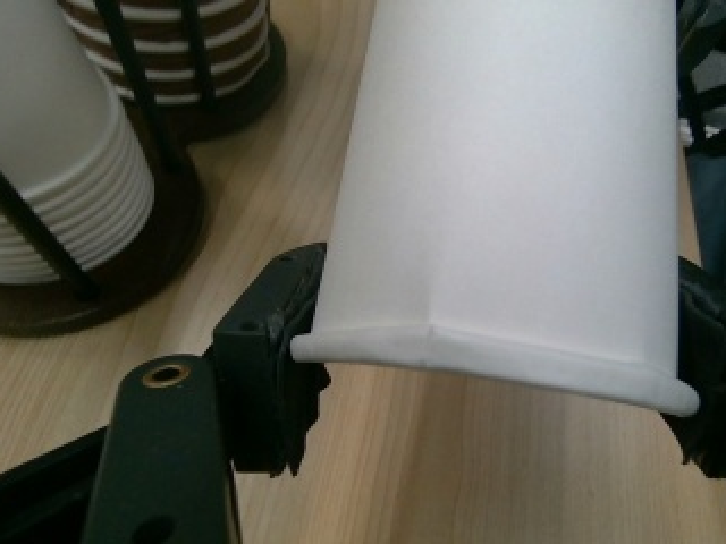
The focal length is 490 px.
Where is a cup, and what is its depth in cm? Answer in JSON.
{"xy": [509, 193], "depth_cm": 6.8}
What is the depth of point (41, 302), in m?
0.175
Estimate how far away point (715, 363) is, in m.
0.076
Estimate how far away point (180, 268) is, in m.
0.202
